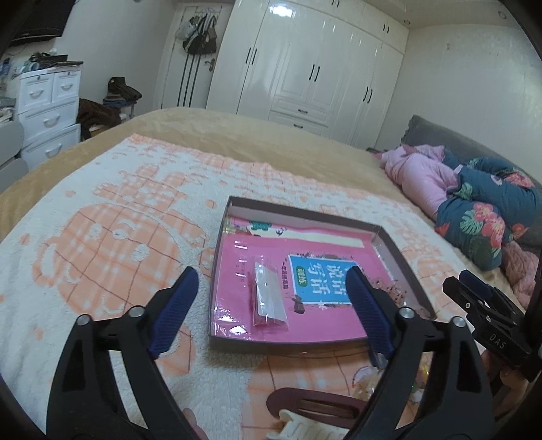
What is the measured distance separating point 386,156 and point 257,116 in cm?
168.4

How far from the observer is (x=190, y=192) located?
366 mm

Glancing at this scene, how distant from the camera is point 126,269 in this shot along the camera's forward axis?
0.194m

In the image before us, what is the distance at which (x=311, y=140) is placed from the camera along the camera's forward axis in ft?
4.163

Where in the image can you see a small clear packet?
(269,298)

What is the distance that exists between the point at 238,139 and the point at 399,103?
262.2 cm

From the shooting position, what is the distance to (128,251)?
21.6 cm

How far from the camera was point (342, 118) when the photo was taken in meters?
2.456

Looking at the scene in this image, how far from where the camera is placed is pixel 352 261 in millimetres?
324

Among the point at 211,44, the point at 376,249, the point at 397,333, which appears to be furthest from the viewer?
the point at 211,44

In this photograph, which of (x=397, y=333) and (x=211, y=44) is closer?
(x=397, y=333)

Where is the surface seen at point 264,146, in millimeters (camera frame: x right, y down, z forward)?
(-25, -278, 801)

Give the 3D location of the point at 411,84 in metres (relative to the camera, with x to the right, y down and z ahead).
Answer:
(1.843, -1.718, 1.853)

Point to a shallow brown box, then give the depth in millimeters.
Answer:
(305, 214), 357 millimeters

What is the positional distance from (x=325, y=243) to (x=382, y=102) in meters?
2.959

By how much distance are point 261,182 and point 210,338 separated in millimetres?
382

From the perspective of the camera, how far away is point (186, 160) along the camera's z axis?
18.93 inches

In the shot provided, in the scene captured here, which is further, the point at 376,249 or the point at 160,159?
the point at 160,159

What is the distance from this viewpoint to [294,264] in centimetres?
28.4

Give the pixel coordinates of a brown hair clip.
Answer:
[315,406]
